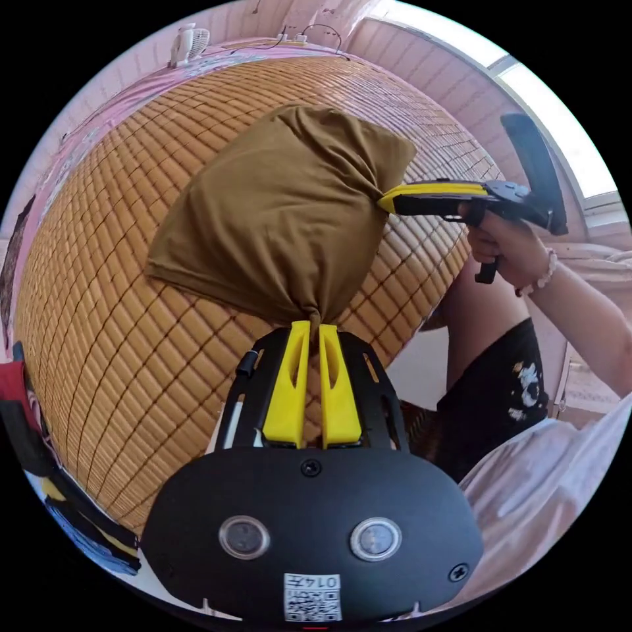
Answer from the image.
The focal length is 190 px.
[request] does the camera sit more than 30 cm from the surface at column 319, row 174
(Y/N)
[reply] N
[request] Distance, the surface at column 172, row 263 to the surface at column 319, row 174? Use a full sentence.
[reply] The surface at column 319, row 174 lies at a distance from the surface at column 172, row 263 of about 12.5 cm.
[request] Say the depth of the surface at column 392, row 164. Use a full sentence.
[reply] As far as I can tell, the surface at column 392, row 164 is 12.8 cm from the camera.
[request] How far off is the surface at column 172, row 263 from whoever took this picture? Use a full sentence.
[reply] The distance from the camera to the surface at column 172, row 263 is 9.7 cm.
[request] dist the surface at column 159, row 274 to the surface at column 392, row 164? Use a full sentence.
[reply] The estimated distance from the surface at column 392, row 164 to the surface at column 159, row 274 is 21.5 cm.
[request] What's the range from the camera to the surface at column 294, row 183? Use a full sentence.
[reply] The range from the camera to the surface at column 294, row 183 is 11.1 cm.
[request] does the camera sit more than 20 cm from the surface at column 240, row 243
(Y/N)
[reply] N
